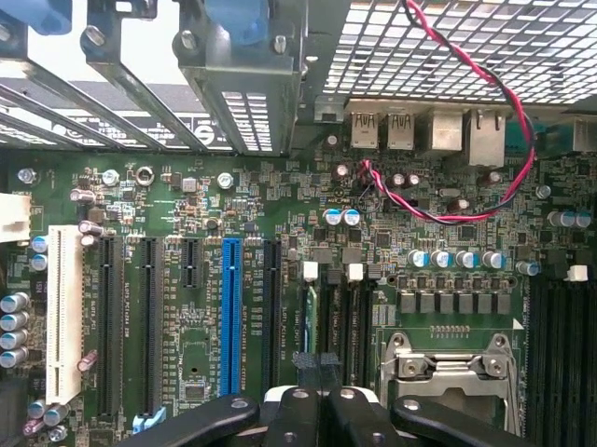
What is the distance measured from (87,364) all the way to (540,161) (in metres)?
0.259

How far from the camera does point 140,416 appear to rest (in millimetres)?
180

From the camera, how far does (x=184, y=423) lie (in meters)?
0.080

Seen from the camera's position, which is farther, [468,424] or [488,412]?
[488,412]

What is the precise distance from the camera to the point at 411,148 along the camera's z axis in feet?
0.588

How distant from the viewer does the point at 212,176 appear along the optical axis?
0.192m

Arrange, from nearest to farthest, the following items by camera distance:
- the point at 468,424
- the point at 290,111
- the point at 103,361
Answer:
the point at 468,424 → the point at 290,111 → the point at 103,361

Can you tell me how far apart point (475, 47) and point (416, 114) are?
0.064 m

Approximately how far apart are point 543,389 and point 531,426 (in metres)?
0.021

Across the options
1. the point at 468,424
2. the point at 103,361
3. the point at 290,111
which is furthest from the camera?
the point at 103,361

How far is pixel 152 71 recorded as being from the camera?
0.091 metres

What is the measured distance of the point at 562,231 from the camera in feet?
0.661

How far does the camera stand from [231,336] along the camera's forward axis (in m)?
0.187

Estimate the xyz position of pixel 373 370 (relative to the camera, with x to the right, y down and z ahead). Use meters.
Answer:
(0.041, 0.077, 0.196)

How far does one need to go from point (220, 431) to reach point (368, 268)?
0.113 m

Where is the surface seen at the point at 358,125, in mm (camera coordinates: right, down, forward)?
(29, -50, 178)

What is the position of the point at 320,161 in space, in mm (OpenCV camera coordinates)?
(12, -35, 194)

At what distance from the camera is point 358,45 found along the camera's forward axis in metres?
0.111

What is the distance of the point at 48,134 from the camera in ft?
0.511

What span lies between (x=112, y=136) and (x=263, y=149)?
67mm

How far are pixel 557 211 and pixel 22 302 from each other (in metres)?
0.286

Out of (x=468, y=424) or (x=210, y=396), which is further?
(x=210, y=396)
